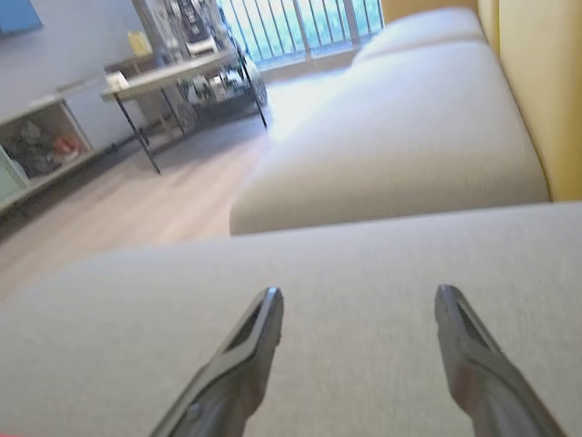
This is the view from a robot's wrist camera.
Input: distance camera the spot at (68, 175)
[A] 3.01 m [B] 2.01 m [C] 1.34 m
Output: A
Input: Looking at this photo, is the spot at (104, 50) farther from the camera than the spot at (41, 185)?
[A] No [B] Yes
Output: B
Input: Could you figure out which of the spot at (57, 70) and the spot at (233, 361) is farther away?
[A] the spot at (57, 70) [B] the spot at (233, 361)
Output: A
Input: Looking at this photo, what's the depth of the spot at (261, 65)?
[A] 2.11 m [B] 5.93 m [C] 4.20 m [D] 2.98 m
Output: C
Input: Compute the norm of the vector from the spot at (261, 65) to the spot at (57, 70).
[A] 1.89 m [B] 3.79 m [C] 1.33 m [D] 2.68 m
Output: A
Input: I want to know how far the spot at (48, 37) is from the camera.
[A] 2.89 m [B] 0.52 m [C] 1.63 m [D] 0.92 m
Output: A
